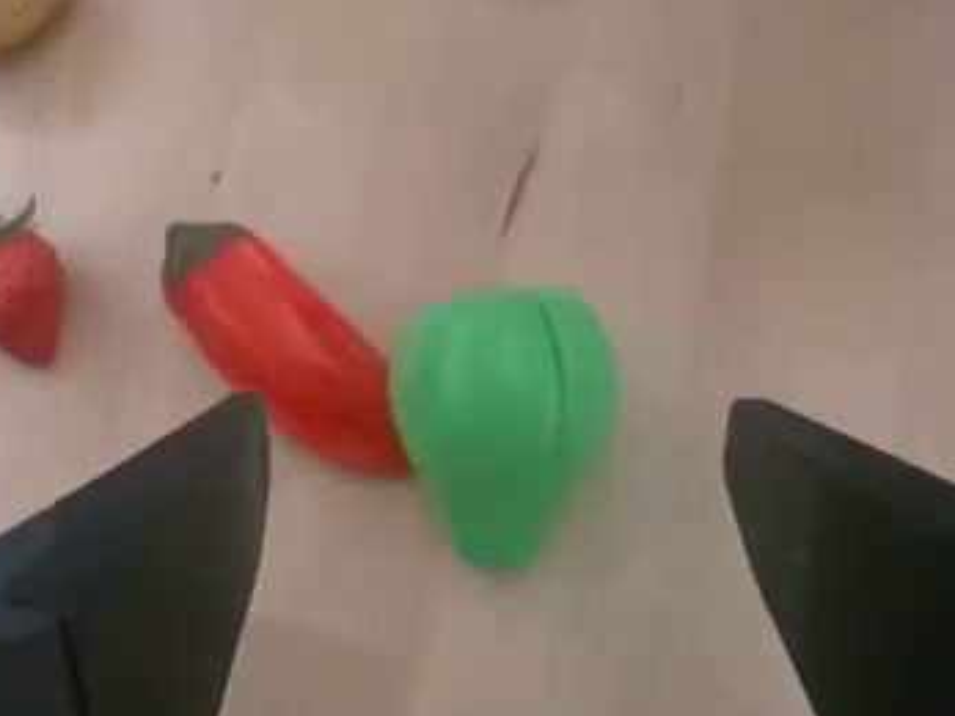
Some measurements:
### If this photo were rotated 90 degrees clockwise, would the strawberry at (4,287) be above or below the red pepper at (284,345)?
above

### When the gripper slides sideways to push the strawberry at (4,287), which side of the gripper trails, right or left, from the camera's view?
right

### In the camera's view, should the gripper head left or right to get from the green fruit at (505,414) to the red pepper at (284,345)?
left

